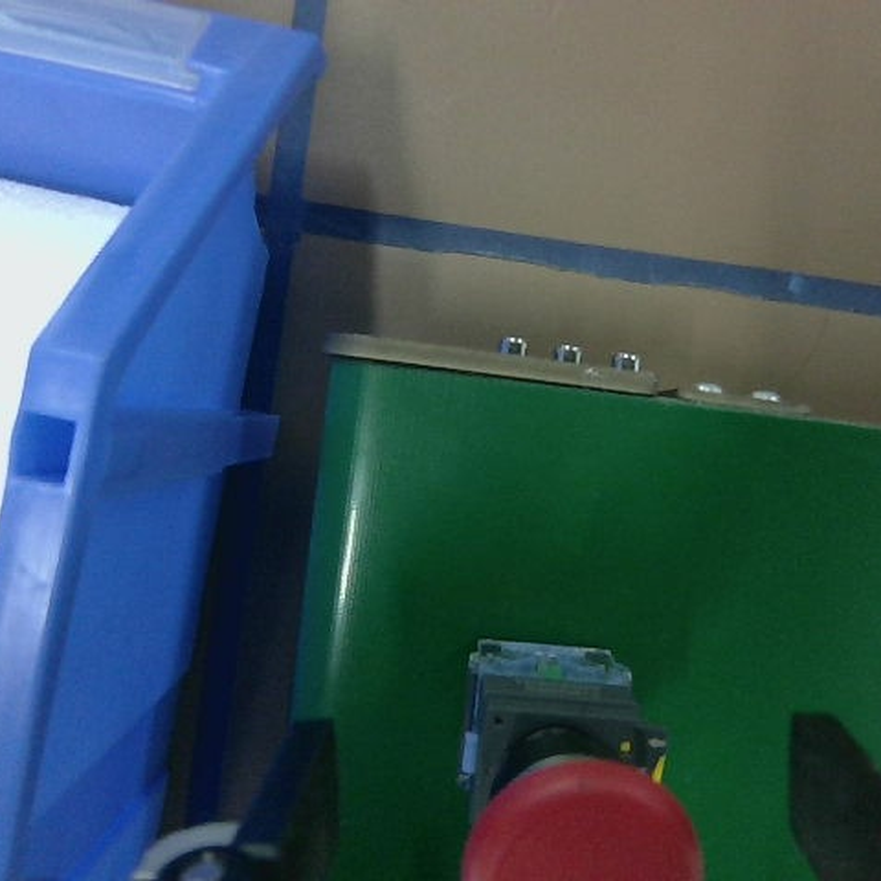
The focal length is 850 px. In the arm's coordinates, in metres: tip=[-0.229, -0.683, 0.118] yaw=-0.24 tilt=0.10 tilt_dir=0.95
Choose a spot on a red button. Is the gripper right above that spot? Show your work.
Red button: at (579, 821)
Going straight down, the gripper lands at: (557, 748)
Gap right in the picture ≈ 0.001 m
Gap up in the picture ≈ -0.004 m
Picture right, in the arm's axes = (cos(yaw), sin(yaw)) = (cos(-0.24), sin(-0.24)) = (0.971, -0.238)
Picture up, in the arm's axes = (-sin(yaw), cos(yaw)) = (0.238, 0.971)
Move = gap right × picture right + gap up × picture up = 0.001 × (0.971, -0.238) + (-0.004) × (0.238, 0.971) = (0.000, -0.004) m
New position = tip + move = (-0.229, -0.683) + (0.000, -0.004) = (-0.229, -0.687) m
Length of the move = √(0.000² + (-0.004)²) = 0.004 m
Lined up (within 0.02 m)? 0.004 < 0.02, so yes
